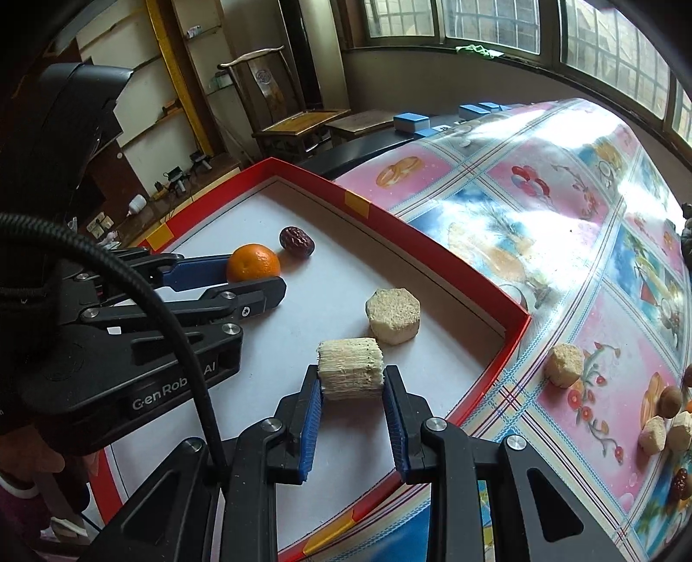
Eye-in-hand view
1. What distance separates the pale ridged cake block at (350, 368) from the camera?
11.1 cm
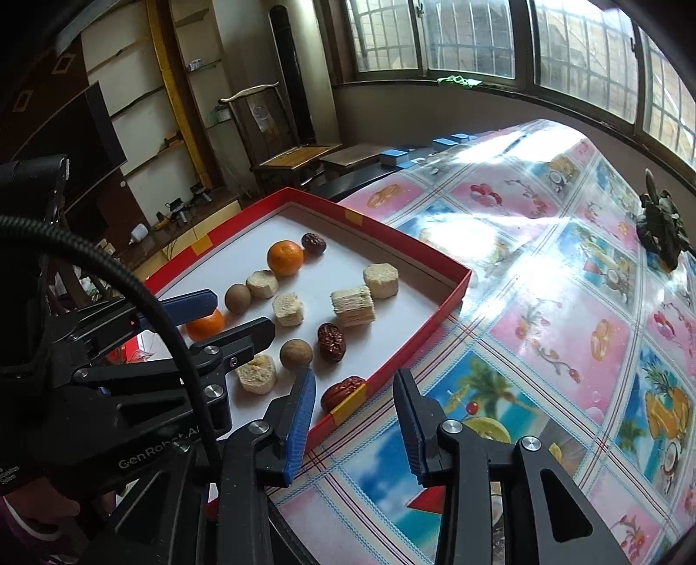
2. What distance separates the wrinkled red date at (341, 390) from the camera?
15.5 cm
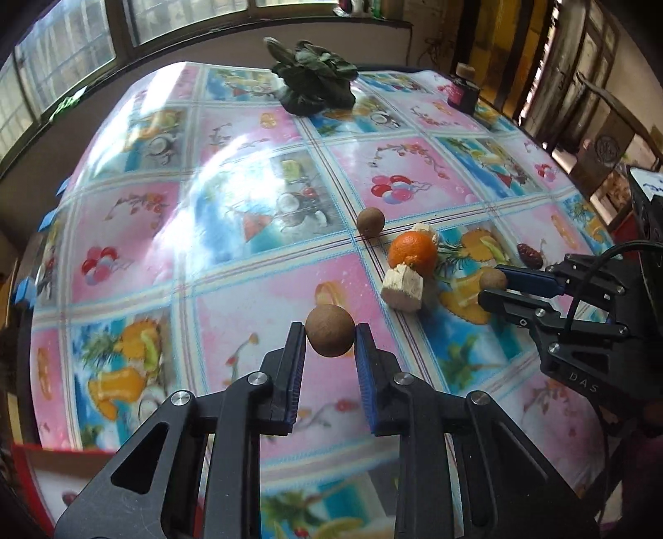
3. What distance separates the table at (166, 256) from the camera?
19.1 cm
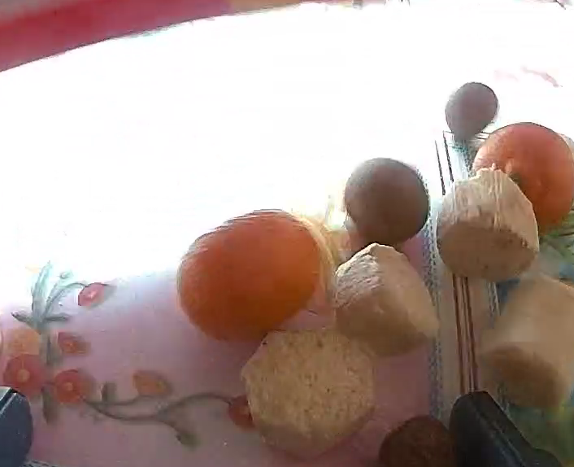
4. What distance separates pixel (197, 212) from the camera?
14.7 cm
